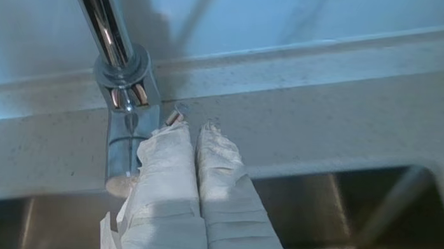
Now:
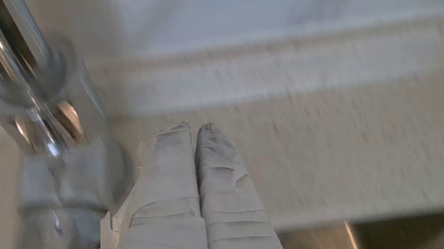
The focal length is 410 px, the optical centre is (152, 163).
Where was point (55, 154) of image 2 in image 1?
[131, 112]
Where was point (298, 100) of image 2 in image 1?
[286, 92]
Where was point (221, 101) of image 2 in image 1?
[235, 92]
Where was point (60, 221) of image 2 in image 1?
[132, 148]
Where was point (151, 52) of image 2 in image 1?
[189, 57]
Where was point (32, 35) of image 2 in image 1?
[127, 42]
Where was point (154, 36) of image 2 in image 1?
[192, 47]
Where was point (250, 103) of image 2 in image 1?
[254, 94]
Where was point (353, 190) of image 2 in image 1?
[318, 151]
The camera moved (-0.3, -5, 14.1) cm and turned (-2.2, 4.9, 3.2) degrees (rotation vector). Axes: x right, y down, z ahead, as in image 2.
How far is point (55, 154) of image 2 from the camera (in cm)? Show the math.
In image 1: (131, 112)
Lens distortion: small
With the camera's turn undone = (131, 112) rotated by (2.2, -4.9, -3.2) degrees = (92, 98)
Disparity in y = 98 - 154 = -56 px
Pixels from centre = 98 - 163 = -65 px
Depth = (focal length * move down - pixels from centre * move ahead) / disparity = (410 * (-5) - (-65) * 14.1) / (-56) = (-2050 - (-916.5)) / (-56) = -1133.5 / (-56) = 20.2 cm
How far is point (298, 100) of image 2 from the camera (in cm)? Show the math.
In image 1: (286, 92)
Lens distortion: small
With the camera's turn undone = (286, 92) rotated by (2.2, -4.9, -3.2) degrees = (245, 71)
Disparity in x = 245 - 298 = -53 px
Pixels from centre = 245 - 152 = 93 px
Depth = (focal length * move right - pixels from centre * move ahead) / disparity = (410 * (-0.3) - 93 * 14.1) / (-53) = (-123 - 1311.3) / (-53) = -1434.3 / (-53) = 27.1 cm
